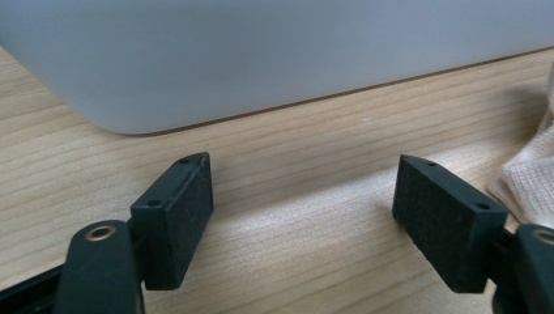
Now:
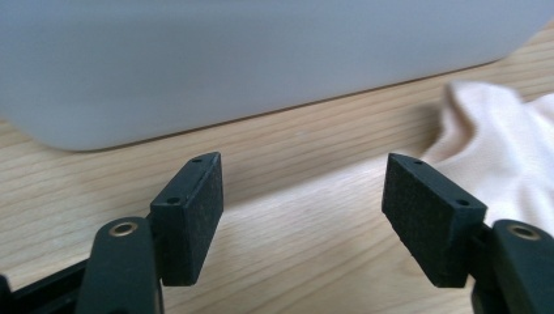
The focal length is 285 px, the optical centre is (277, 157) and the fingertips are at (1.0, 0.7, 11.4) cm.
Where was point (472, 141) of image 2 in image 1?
out of view
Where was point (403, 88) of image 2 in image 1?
[488, 68]
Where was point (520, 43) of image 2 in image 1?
out of view
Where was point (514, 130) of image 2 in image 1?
out of view
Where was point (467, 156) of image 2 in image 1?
out of view
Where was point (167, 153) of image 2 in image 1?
[221, 139]
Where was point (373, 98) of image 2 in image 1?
[451, 80]
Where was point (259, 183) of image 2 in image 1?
[323, 174]
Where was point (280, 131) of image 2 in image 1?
[344, 116]
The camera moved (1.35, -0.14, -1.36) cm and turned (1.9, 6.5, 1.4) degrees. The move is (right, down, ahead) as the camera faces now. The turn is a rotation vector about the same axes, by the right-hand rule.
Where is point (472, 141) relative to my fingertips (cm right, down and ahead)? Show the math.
In image 1: out of view, so can't triangulate
Depth ≈ 13.3 cm
Right of the camera = (x − centre x) × depth ÷ focal length = (472 − 277) × 13.3 ÷ 285 = 9.1 cm
Down from the camera = (y − centre y) × depth ÷ focal length = (141 − 157) × 13.3 ÷ 285 = -0.7 cm
Offset = (right, down, depth) − fingertips = (9.1, -0.7, 13.3) − (1.0, 0.7, 11.4) = (8.1, -1.4, 1.9) cm
Would the fingertips close on that exact spot? no
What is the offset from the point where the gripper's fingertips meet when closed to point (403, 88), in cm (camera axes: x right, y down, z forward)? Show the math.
In image 1: (488, 68)
Lens distortion: small
Without the rotation = (488, 68) rotated by (-1.9, -6.5, -1.4) degrees = (438, 80)
Parallax in x = 438 − 403 = 35 px
Pixels from centre = 438 − 277 = 161 px
Depth = (focal length × move right − pixels from centre × move ahead) ÷ parallax = (285 × 1.35 − 161 × (-1.36)) ÷ 35 = (384.75 − (-218.96)) ÷ 35 = 603.71 ÷ 35 = 17.2 cm
Right of the camera = (x − centre x) × depth ÷ focal length = (403 − 277) × 17.2 ÷ 285 = 7.6 cm
Down from the camera = (y − centre y) × depth ÷ focal length = (88 − 157) × 17.2 ÷ 285 = -4.2 cm
Offset = (right, down, depth) − fingertips = (7.6, -4.2, 17.2) − (1.0, 0.7, 11.4) = (6.6, -4.9, 5.8) cm
Would the fingertips close on that exact spot? no
